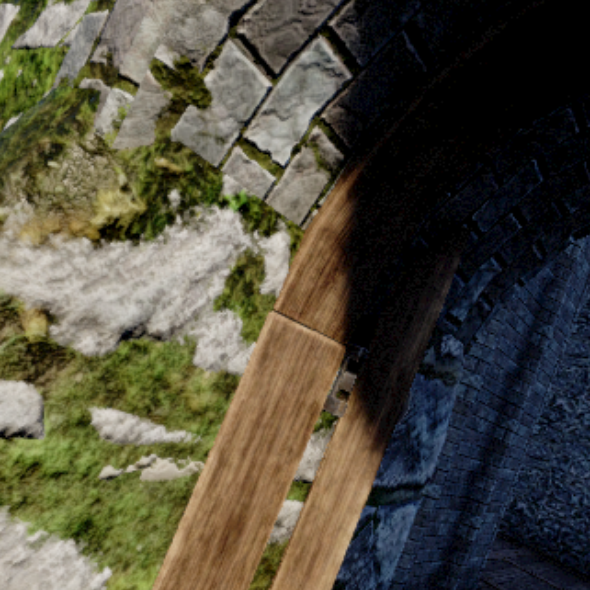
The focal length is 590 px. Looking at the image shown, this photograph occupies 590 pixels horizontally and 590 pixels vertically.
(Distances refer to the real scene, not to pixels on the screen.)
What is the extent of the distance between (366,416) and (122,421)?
88 cm

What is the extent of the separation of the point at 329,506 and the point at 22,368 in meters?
1.15

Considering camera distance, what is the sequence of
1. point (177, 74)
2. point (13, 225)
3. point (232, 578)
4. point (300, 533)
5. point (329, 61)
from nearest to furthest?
point (13, 225), point (177, 74), point (329, 61), point (232, 578), point (300, 533)

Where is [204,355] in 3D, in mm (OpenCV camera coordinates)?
(-231, 168, 1603)

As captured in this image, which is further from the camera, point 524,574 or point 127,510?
point 524,574

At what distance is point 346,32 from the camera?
1.49 meters

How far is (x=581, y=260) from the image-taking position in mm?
9273

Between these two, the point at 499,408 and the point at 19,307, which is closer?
the point at 19,307

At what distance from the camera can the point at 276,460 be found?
1.90 metres

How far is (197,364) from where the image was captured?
1.59 metres

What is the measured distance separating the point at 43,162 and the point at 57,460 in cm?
64

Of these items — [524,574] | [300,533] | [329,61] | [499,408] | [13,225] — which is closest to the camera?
[13,225]

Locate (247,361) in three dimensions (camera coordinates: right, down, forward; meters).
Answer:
(-0.13, 0.20, 1.72)

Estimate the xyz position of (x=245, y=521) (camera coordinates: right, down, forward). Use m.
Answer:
(-0.15, 0.72, 1.86)

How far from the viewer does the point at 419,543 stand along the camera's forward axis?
23.7 feet

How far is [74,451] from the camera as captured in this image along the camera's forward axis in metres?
1.39

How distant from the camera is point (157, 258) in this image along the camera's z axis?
1.43 meters

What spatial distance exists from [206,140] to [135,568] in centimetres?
113

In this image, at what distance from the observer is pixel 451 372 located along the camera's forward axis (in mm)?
2694

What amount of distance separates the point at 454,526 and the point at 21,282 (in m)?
8.02

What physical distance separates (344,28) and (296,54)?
0.14 m

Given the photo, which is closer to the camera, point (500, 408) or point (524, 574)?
point (500, 408)

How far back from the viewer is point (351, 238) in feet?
6.08
